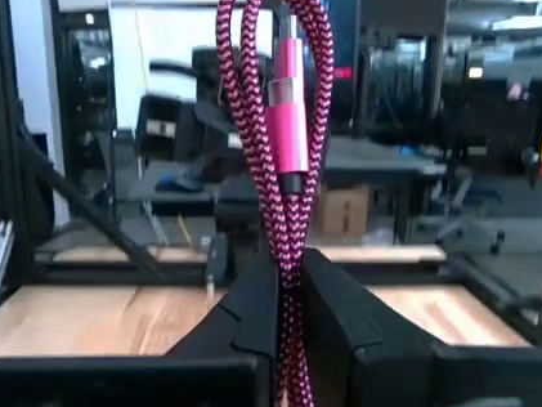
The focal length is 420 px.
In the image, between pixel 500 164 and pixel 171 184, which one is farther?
pixel 500 164

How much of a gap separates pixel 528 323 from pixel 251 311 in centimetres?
63.0

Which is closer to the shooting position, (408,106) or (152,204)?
(152,204)

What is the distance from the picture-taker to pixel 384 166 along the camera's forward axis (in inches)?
42.41

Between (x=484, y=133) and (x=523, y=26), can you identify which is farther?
(x=523, y=26)

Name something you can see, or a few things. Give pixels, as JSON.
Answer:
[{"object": "dark red braided USB-C cable", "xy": [280, 133]}]

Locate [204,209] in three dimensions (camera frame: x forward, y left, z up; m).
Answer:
(1.006, 0.164, -0.013)

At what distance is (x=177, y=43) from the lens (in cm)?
286.2

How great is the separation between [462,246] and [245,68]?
141.82 inches

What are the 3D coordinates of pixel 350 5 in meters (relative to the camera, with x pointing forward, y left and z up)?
(1.185, -0.226, 0.564)

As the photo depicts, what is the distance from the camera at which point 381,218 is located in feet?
11.575

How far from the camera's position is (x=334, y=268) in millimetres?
93

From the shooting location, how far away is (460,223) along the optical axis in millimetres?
3406

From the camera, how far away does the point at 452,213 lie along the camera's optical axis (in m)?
3.468

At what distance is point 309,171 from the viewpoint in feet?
0.337

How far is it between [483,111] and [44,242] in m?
2.156

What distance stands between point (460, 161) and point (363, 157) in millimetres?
1309

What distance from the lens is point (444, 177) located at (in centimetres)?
235.9
